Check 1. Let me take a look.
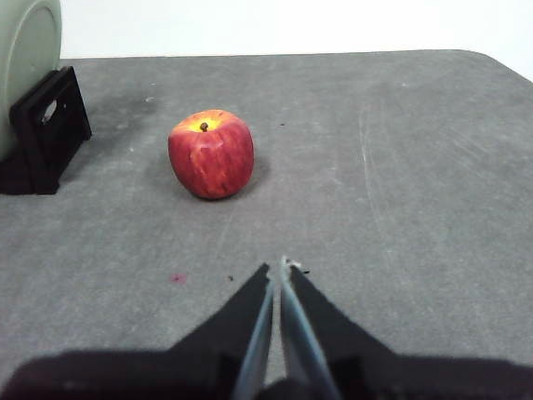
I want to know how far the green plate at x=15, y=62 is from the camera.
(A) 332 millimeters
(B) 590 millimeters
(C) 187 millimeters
(A) 332 millimeters
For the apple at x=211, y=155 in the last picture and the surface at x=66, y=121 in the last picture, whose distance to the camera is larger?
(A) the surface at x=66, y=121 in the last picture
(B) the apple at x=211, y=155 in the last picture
(A) the surface at x=66, y=121 in the last picture
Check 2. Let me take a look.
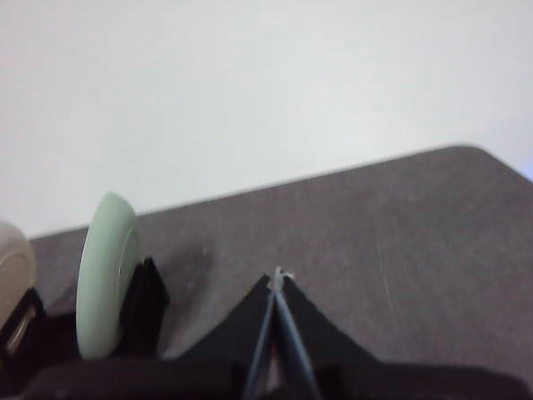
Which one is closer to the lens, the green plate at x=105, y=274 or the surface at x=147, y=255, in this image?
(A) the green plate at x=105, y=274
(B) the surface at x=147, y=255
(A) the green plate at x=105, y=274
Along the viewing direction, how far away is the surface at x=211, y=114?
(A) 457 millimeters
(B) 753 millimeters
(B) 753 millimeters
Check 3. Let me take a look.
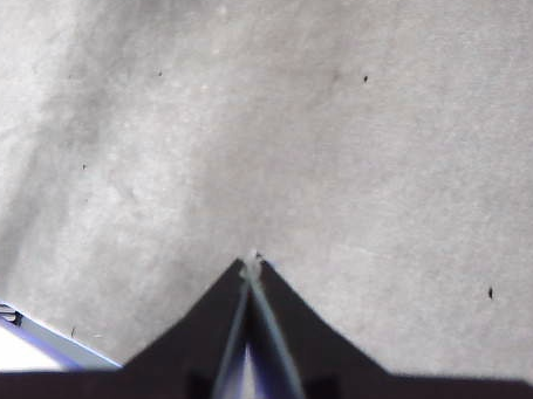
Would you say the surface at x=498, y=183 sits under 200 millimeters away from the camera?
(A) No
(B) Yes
(A) No
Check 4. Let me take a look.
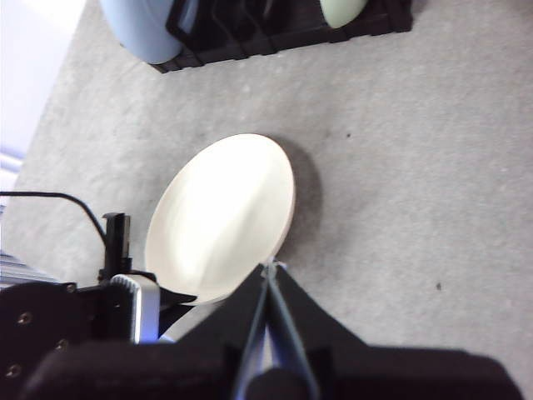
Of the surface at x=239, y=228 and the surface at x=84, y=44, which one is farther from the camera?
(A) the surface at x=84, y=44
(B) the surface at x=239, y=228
(A) the surface at x=84, y=44
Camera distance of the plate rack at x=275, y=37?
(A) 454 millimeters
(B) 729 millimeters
(A) 454 millimeters
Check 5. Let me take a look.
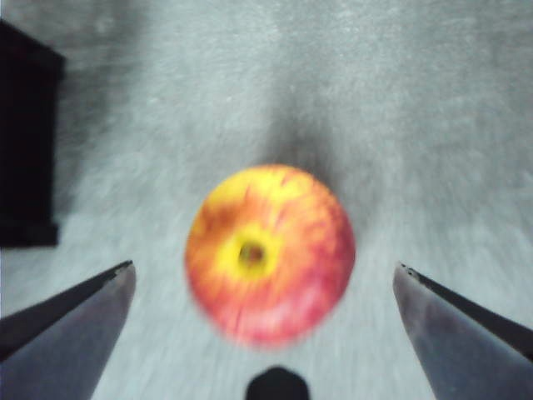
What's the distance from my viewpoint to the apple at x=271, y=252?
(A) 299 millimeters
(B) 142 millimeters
(B) 142 millimeters
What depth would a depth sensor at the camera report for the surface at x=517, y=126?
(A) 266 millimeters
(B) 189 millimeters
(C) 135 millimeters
(B) 189 millimeters
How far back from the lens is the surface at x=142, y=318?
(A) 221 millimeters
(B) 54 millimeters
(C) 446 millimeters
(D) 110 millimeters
(A) 221 millimeters
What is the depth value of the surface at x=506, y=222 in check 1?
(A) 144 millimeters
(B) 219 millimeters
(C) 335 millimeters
(C) 335 millimeters
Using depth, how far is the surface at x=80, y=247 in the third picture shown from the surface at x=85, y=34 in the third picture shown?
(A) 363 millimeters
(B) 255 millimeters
(B) 255 millimeters
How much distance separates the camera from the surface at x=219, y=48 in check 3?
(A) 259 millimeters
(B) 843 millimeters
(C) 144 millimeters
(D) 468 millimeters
(D) 468 millimeters
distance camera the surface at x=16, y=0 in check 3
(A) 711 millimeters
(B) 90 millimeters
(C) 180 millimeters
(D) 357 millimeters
(A) 711 millimeters
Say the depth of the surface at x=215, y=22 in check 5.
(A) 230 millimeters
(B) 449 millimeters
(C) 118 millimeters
(A) 230 millimeters
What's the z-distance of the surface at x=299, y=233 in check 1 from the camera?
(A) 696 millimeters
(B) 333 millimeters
(B) 333 millimeters
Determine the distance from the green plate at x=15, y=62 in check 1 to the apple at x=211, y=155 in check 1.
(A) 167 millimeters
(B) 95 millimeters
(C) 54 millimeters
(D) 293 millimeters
(A) 167 millimeters
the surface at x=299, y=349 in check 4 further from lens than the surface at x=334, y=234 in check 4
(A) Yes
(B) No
(B) No
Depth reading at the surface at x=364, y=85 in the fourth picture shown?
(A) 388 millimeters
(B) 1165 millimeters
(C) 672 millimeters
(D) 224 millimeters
(A) 388 millimeters
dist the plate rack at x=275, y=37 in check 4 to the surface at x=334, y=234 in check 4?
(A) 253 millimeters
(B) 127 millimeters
(A) 253 millimeters
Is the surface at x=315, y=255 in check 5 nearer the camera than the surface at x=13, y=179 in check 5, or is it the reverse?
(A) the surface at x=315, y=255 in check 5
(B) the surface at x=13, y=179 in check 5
(A) the surface at x=315, y=255 in check 5
